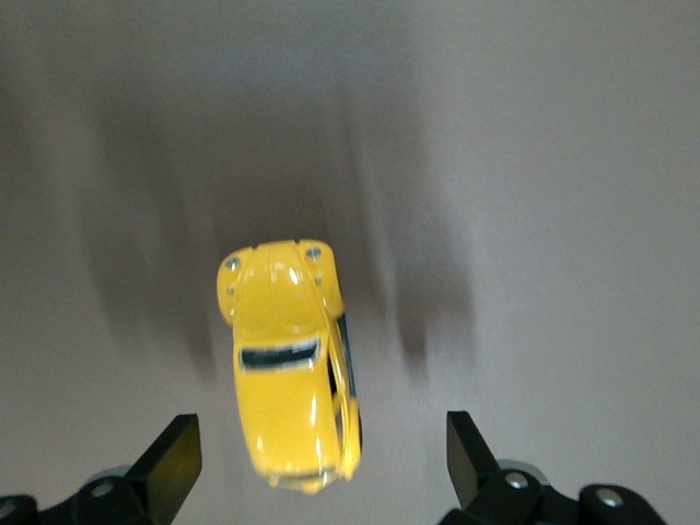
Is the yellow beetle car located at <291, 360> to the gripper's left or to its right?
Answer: Left
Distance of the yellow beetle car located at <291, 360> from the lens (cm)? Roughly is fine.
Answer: 14 cm
